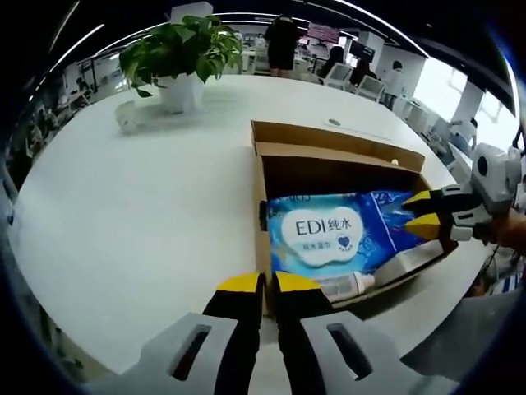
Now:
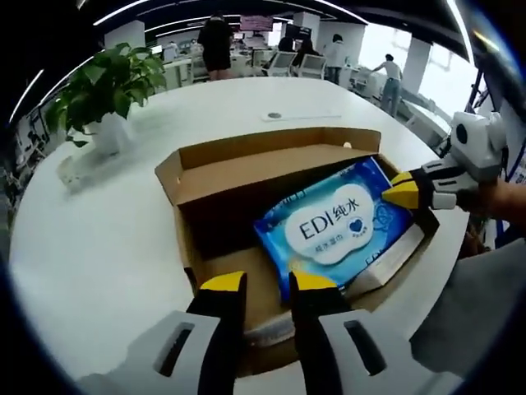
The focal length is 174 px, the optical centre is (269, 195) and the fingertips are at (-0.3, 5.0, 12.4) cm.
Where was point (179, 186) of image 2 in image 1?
[258, 145]
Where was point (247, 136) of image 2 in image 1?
[314, 129]
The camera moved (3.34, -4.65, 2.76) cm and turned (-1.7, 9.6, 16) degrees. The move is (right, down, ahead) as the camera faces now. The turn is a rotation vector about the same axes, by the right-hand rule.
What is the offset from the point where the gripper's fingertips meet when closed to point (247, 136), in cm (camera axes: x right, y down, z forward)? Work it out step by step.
Same point in image 1: (314, 129)
Lens distortion: too large to triangulate
Estimated depth ≈ 29.8 cm
Right of the camera ≈ -3.9 cm
Down from the camera ≈ -10.6 cm
Offset = (right, down, depth) - fingertips = (-3.9, -10.6, 29.8) - (-0.3, 5.0, 12.4) = (-3.6, -15.6, 17.4) cm
Would the fingertips close on that exact spot? no
